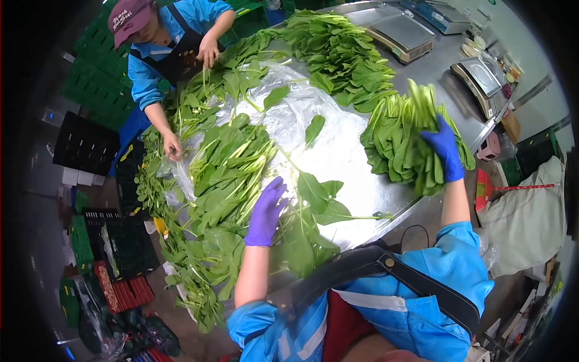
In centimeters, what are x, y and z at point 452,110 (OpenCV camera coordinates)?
(64.7, -34.6, 51.3)

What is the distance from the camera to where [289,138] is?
2.021 ft

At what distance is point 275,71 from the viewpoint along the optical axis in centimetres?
63.5

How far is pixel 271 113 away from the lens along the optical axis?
63.2cm

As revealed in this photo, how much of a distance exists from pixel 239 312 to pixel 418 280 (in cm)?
32.6

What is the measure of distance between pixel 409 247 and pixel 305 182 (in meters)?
0.921

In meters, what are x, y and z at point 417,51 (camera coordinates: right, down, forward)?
(0.529, -0.623, 0.506)

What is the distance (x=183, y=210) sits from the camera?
0.635m

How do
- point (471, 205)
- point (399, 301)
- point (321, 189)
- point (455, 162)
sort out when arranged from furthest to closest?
point (471, 205) → point (321, 189) → point (455, 162) → point (399, 301)

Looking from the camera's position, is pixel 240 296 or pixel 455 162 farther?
pixel 240 296

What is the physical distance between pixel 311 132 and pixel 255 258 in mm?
420

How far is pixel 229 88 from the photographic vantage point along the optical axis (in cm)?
64.0

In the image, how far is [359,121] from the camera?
58.9 centimetres

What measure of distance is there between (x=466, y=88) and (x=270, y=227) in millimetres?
1012

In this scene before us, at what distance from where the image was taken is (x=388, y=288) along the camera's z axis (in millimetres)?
205

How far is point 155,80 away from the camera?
0.482 m

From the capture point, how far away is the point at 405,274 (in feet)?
0.696

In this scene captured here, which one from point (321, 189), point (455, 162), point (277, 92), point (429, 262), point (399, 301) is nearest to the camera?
point (399, 301)

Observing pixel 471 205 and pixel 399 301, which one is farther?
pixel 471 205

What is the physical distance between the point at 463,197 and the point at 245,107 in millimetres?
742

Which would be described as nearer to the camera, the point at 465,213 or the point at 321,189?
the point at 465,213

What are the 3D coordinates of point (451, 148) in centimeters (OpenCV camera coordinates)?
(32.5, -9.5, 28.3)

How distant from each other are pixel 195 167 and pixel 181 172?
12.4 cm
